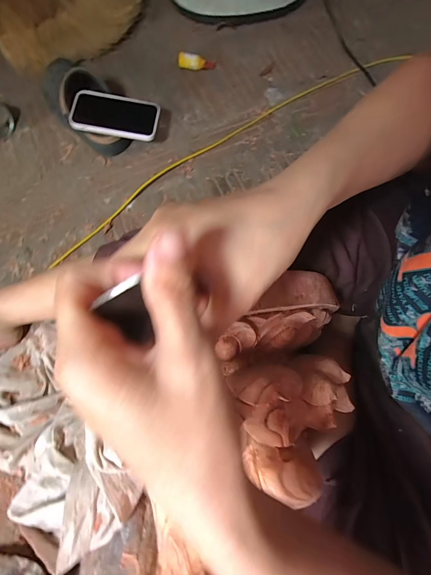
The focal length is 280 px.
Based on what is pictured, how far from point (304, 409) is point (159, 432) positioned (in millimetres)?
148

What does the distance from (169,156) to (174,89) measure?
0.163 m

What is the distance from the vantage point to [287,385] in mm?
206

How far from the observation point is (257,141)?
55.3cm

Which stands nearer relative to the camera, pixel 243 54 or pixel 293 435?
pixel 293 435

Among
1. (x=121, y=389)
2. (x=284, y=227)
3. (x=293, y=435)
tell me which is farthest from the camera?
(x=293, y=435)

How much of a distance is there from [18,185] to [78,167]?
115mm

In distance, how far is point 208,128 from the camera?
0.569m

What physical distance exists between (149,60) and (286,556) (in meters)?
0.803

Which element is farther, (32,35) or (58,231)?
(32,35)

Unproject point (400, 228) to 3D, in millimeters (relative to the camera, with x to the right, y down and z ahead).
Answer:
(168, -53, 258)

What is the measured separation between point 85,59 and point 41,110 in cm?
15.1

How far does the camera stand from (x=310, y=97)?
58.0 cm

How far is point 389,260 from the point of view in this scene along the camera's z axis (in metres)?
0.292

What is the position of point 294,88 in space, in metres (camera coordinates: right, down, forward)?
(0.165, -0.417, 0.591)

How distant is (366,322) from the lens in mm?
380

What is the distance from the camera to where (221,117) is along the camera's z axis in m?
0.573

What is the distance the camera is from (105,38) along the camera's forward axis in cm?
61.5

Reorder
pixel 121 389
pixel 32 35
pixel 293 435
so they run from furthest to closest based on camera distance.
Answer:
pixel 32 35
pixel 293 435
pixel 121 389

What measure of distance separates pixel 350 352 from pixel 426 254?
0.195m

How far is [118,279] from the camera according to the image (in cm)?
12.3

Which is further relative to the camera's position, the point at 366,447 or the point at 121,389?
the point at 366,447

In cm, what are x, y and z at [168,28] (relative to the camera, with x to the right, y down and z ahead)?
(-10.5, -58.2, 63.5)
